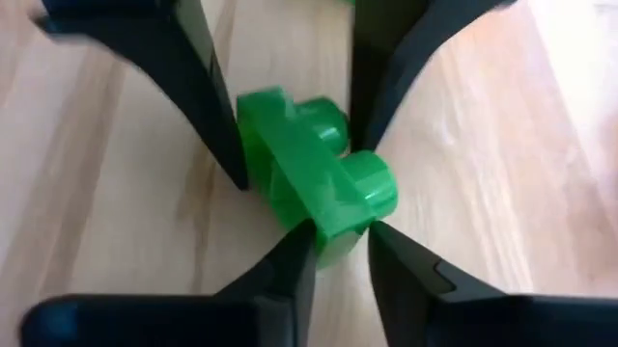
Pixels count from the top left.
Prompt: Could you estimate how far the spot at (98, 68) is from the camera?
A) 15.0 cm
B) 29.5 cm
Response: A

Prompt: How far is the spot at (356, 54) from where the picture was taken?
A) 4.7 cm
B) 11.6 cm
C) 7.4 cm
Response: B

Prompt: distance from camera to the spot at (471, 195)?
A) 14.8 cm
B) 10.3 cm
C) 7.1 cm
D) 21.3 cm
Response: A

Prompt: Give me the range from the camera to the spot at (396, 282).
A) 7.5 cm
B) 3.7 cm
C) 0.9 cm
D) 1.8 cm
Response: A

Prompt: Quick one: the spot at (483, 40) nearer the lens than the spot at (25, 245)?
A) Yes
B) No
Response: B

Prompt: Checking: how far is the spot at (483, 40) from the spot at (525, 286)?
A) 14.3 cm
B) 24.3 cm
Response: A

Prompt: What depth does the camera see the spot at (525, 286) at?
A) 8.6 cm
B) 20.9 cm
C) 13.4 cm
D) 5.5 cm
Response: C

